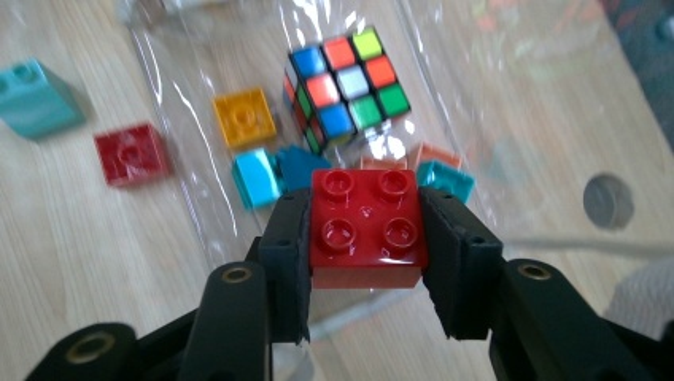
Comparing the red four-stud brick @ x=364, y=227 and the colour cube @ x=342, y=75, the smaller distance from the camera belongs to the red four-stud brick.
The range from the camera to the orange brick @ x=245, y=118 is 9 inches.
Point x=151, y=181 has a depth from the camera of 9 inches.
